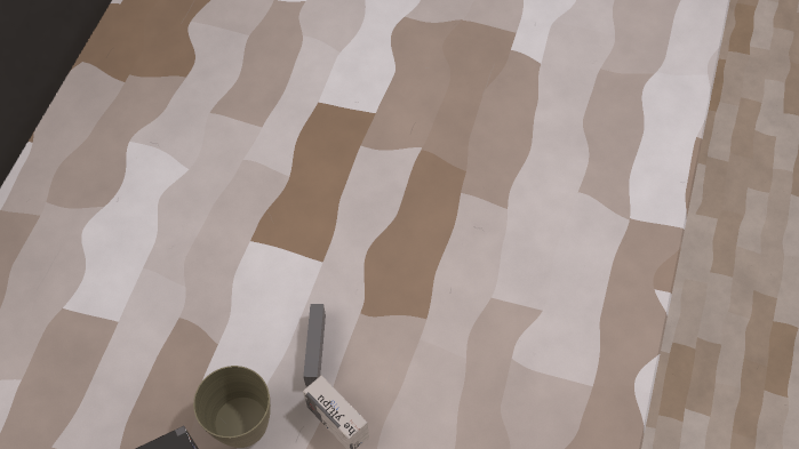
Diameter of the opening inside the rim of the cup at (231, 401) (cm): 6
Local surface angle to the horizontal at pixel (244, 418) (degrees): 0
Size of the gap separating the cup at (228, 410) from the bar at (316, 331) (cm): 3
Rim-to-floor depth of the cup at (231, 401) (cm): 5
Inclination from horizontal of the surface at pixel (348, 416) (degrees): 0
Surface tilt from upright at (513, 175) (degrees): 90
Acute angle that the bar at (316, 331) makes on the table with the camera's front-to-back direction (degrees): 3
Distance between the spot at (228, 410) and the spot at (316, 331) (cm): 9
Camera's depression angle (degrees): 59
